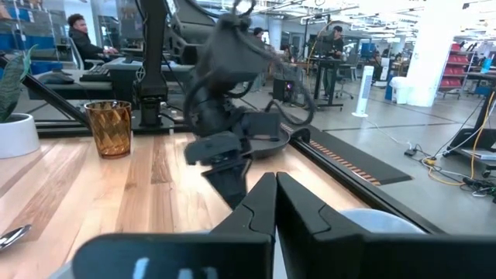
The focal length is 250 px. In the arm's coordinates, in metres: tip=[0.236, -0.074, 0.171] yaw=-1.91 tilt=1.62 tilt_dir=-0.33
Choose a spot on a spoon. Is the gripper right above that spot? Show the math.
Spoon: at (14, 235)
Where the gripper would land: below the image
Offset right in the image ~ -0.290 m
Offset up in the image ~ 0.153 m
Image right, in the arm's axes = (cos(yaw), sin(yaw)) = (cos(-1.91), sin(-1.91)) = (-0.333, -0.943)
Image up, in the arm's axes = (-sin(yaw), cos(yaw)) = (0.943, -0.333)
Move = offset right * image right + offset up * image up = -0.290 * (-0.333, -0.943) + 0.153 * (0.943, -0.333) = (0.241, 0.223) m
Target = tip + move = (0.236, -0.074) + (0.241, 0.223) = (0.477, 0.149) m
Distance to move = sqrt(0.241**2 + 0.223**2) = 0.328 m
Lined up (within 0.02 m)? 0.328 >= 0.02, so no
